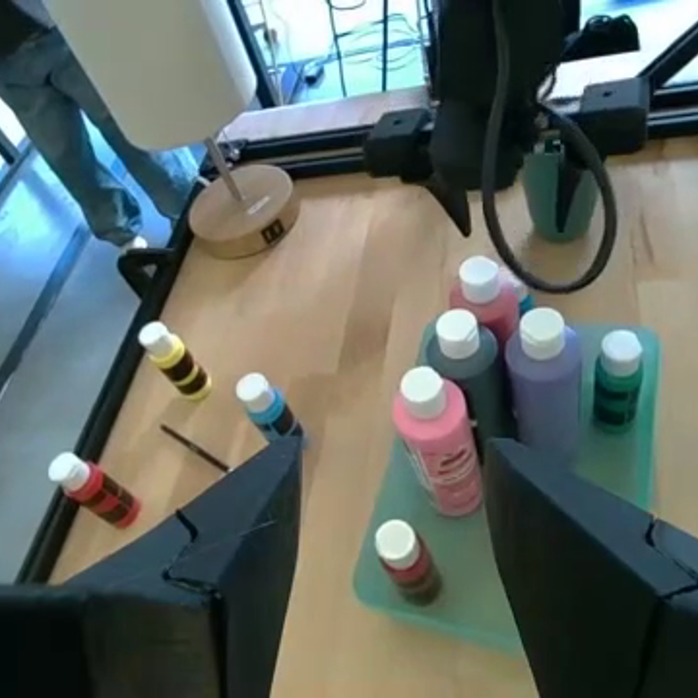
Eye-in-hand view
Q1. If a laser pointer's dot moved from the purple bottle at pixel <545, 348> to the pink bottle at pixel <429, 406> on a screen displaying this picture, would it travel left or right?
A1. left

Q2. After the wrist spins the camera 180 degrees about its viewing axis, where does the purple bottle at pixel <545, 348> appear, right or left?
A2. left

